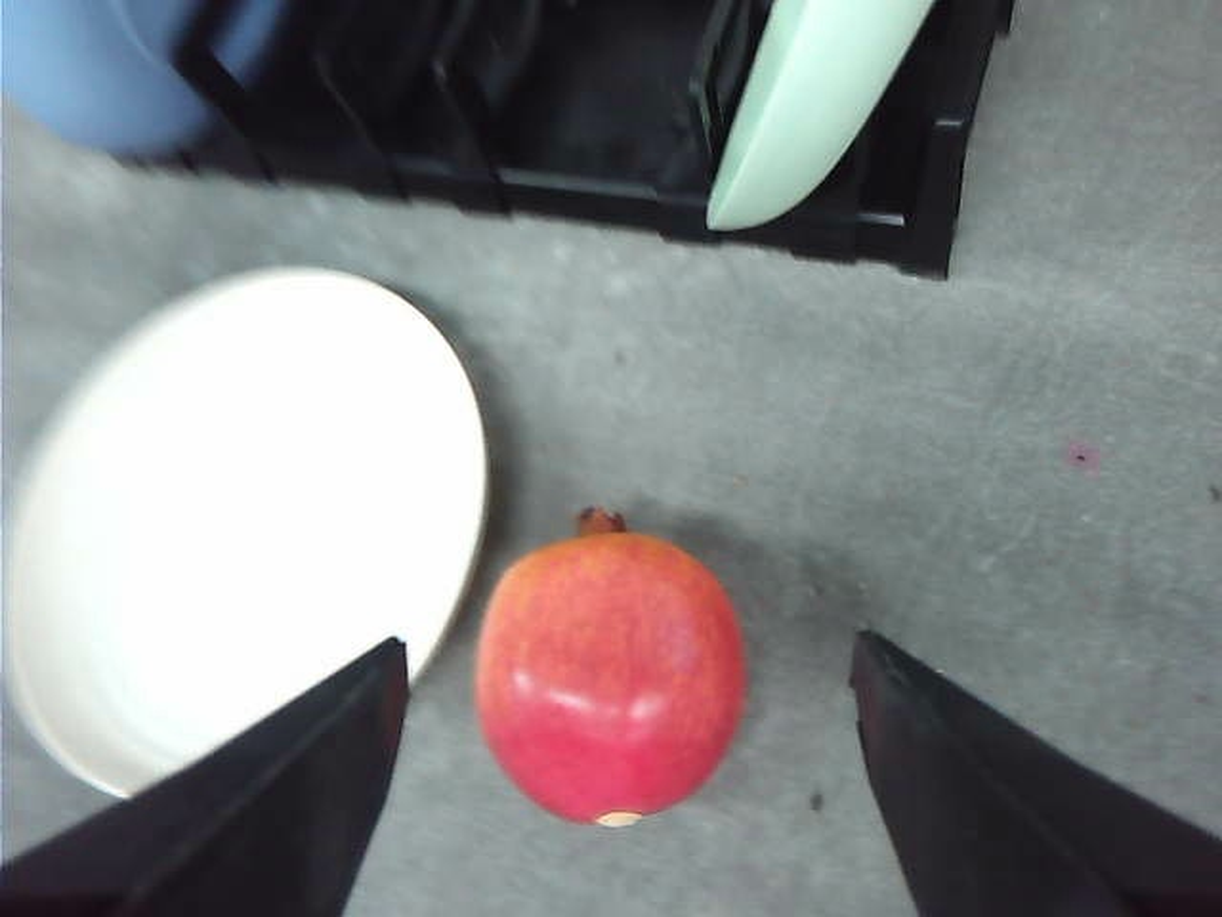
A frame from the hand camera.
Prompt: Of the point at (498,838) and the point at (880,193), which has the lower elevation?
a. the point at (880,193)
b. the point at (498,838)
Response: b.

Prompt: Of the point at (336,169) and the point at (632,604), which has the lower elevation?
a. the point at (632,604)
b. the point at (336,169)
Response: b.

